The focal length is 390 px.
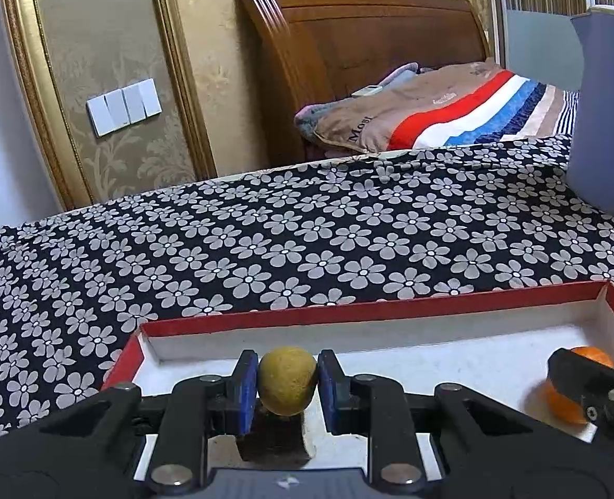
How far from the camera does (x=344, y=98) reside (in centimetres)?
120.8

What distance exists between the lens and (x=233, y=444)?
19.0 cm

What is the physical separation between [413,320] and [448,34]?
1.99m

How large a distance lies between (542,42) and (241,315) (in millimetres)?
3515

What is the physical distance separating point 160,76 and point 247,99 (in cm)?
31.1

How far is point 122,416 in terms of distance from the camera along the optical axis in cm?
7.7

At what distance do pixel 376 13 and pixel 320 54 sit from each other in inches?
16.73

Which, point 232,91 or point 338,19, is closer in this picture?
point 232,91

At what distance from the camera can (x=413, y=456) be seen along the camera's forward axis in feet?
0.21

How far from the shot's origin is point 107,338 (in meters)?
0.28

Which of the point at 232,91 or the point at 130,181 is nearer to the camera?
the point at 130,181

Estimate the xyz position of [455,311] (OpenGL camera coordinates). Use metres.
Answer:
(0.089, -0.037, -0.222)

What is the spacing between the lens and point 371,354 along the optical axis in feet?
0.76

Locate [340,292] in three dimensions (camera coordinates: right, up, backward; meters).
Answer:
(0.025, -0.032, -0.296)

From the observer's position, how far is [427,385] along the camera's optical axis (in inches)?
8.20

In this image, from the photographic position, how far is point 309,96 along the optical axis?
1.09 metres

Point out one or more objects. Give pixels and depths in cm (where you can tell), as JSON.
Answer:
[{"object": "yellow-brown round fruit", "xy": [287, 377], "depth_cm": 13.4}, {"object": "orange", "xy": [563, 404]}, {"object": "red-rimmed tray", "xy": [375, 318], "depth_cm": 22.6}]

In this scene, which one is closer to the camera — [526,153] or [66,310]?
[66,310]
